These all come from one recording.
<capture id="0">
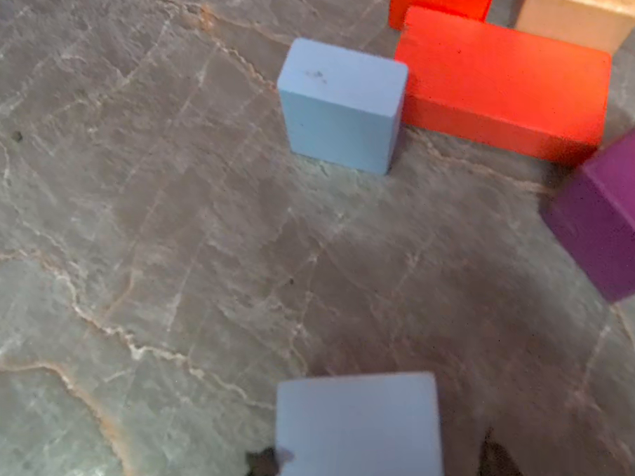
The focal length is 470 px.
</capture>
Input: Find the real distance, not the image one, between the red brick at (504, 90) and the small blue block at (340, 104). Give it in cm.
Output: I'd say 4.8 cm.
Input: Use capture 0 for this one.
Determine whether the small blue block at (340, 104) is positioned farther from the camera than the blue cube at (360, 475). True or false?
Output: true
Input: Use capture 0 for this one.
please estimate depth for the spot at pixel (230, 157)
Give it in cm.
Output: Approximately 13.9 cm.
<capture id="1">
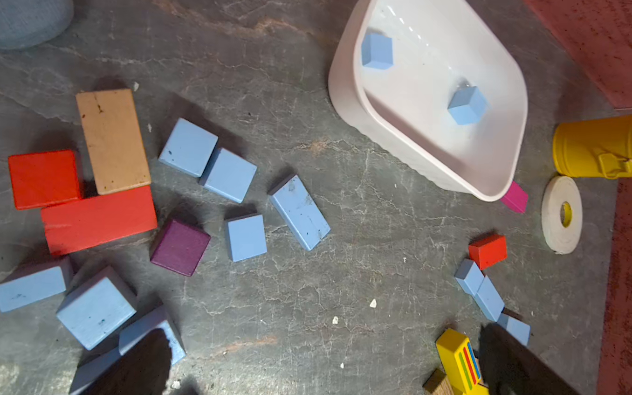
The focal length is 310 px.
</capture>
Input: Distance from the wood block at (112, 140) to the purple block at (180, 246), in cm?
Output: Around 7.7 cm, point to point.
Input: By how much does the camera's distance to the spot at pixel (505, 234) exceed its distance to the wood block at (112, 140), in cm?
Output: It's 26.3 cm deeper.
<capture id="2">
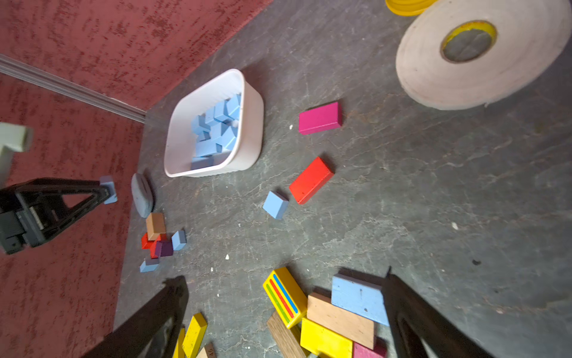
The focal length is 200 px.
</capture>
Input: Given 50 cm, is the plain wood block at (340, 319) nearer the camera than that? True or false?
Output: true
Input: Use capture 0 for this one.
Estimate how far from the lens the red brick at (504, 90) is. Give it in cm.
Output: I'd say 12.1 cm.
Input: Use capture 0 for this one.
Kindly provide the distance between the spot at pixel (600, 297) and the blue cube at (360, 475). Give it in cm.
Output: It comes to 7.9 cm.
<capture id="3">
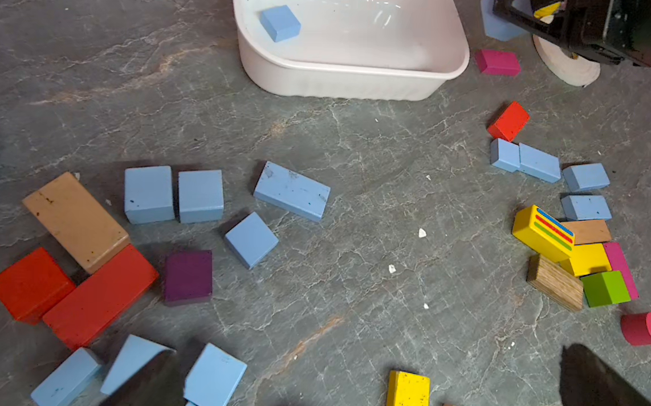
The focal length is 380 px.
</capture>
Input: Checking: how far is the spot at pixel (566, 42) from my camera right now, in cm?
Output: It's about 22.4 cm away.
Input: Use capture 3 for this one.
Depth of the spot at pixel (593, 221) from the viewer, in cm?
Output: Somewhere near 43.0 cm.
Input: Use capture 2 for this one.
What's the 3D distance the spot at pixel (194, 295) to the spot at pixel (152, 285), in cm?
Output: Close to 18.4 cm.
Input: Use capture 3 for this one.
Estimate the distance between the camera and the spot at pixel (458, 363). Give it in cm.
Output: That's 34.6 cm.
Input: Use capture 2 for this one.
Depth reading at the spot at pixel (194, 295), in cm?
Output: The spot at pixel (194, 295) sits about 39.6 cm away.
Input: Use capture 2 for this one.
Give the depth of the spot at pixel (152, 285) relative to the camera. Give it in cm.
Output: Roughly 50.0 cm from the viewpoint.
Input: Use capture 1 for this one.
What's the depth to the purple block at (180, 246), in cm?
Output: It's 22.2 cm away.
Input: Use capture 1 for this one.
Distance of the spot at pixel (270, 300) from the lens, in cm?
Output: The spot at pixel (270, 300) sits about 28.9 cm away.
